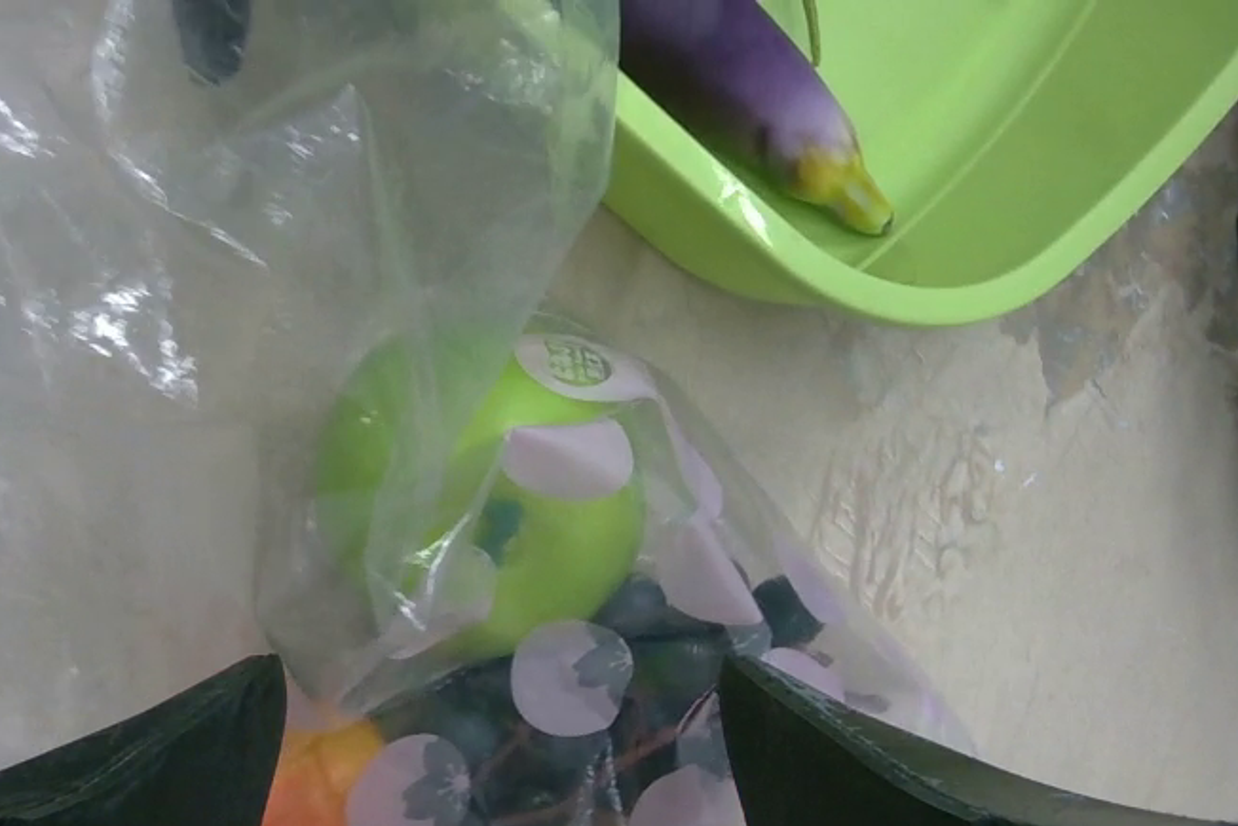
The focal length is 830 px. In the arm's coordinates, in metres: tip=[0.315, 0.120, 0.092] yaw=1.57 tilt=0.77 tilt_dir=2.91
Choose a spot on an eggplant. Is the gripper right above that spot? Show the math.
Eggplant: at (714, 61)
Going straight down, the gripper lands at: (484, 652)
Offset right in the picture ≈ 0.069 m
Offset up in the picture ≈ 0.142 m
Picture right, in the arm's axes = (cos(yaw), sin(yaw)) = (cos(1.57), sin(1.57)) = (0.001, 1.000)
Picture up, in the arm's axes = (-sin(yaw), cos(yaw)) = (-1.000, 0.001)
Move = offset right × picture right + offset up × picture up = 0.069 × (0.001, 1.000) + 0.142 × (-1.000, 0.001) = (-0.142, 0.069) m
Target = tip + move = (0.315, 0.120) + (-0.142, 0.069) = (0.173, 0.189) m
Distance to move = √((-0.142)² + 0.069²) = 0.158 m
Lined up (within 0.02 m)? 0.158 ≥ 0.02, so no
